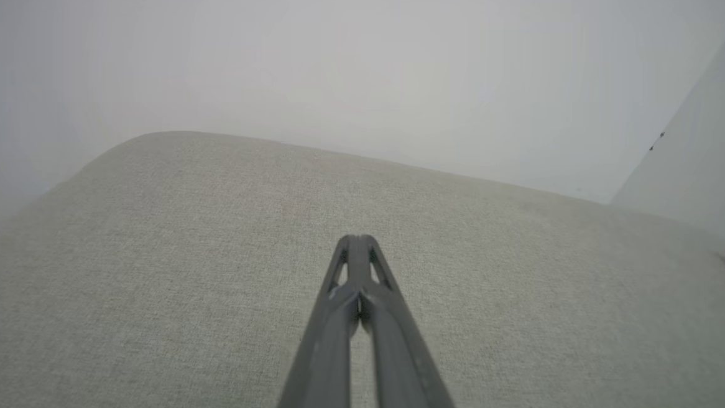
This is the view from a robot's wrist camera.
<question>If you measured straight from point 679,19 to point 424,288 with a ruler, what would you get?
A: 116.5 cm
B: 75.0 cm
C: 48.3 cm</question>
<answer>B</answer>
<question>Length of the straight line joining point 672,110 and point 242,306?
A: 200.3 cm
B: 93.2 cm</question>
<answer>B</answer>
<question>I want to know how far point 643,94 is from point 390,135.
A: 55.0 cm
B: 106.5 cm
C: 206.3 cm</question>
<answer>A</answer>
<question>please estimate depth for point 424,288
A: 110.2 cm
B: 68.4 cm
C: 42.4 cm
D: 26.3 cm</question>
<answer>D</answer>
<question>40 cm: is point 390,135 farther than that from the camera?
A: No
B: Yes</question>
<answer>B</answer>
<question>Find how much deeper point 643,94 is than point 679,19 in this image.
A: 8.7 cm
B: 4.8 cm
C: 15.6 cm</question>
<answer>A</answer>
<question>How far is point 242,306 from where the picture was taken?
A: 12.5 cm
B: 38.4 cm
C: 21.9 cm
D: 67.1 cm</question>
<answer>C</answer>
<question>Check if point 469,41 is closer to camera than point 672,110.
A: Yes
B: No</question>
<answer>A</answer>
